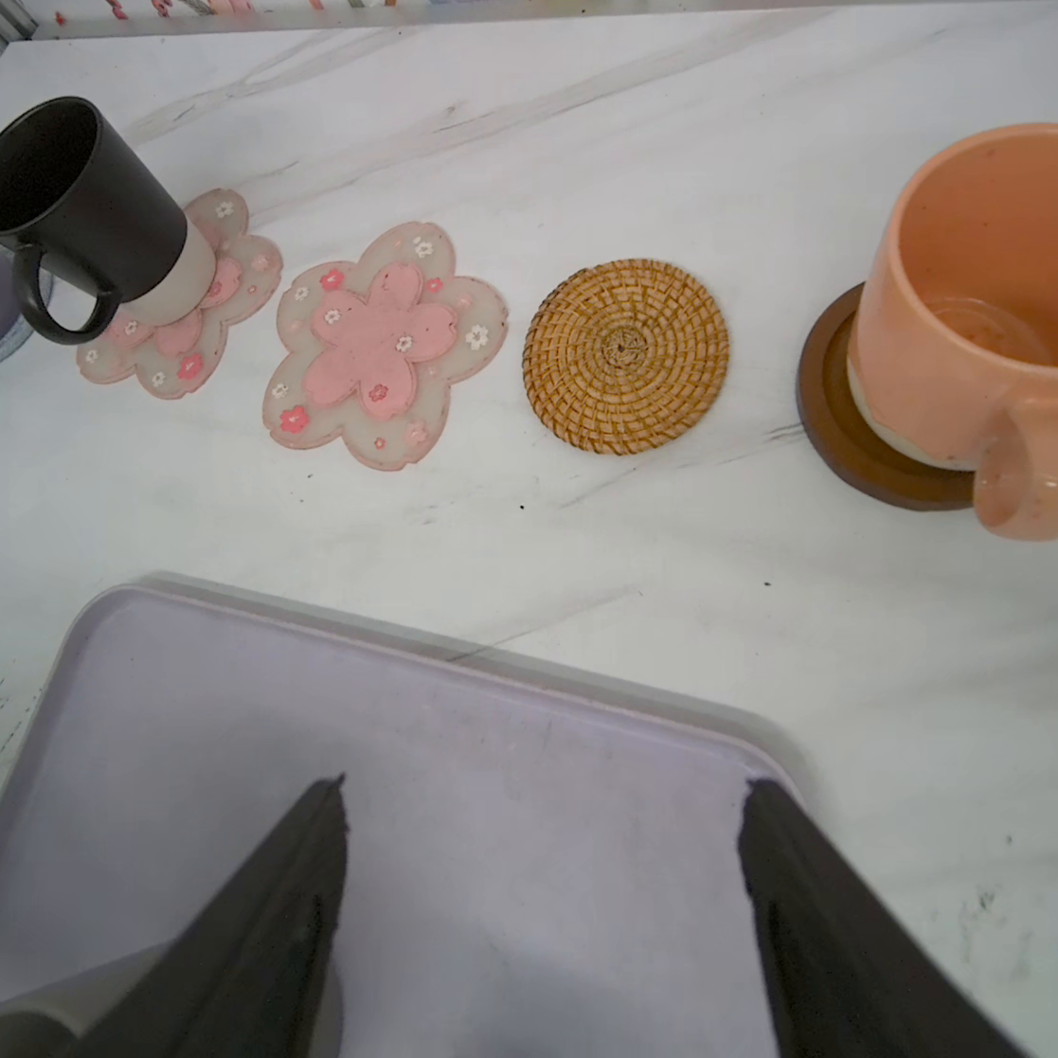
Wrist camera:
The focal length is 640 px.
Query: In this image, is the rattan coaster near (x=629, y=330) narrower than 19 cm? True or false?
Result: True
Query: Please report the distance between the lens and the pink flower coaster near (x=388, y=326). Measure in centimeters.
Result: About 37.9 cm
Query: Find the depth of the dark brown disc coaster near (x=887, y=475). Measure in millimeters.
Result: About 275 mm
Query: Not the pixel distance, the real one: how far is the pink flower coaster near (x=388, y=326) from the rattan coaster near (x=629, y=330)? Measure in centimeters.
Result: About 14.4 cm
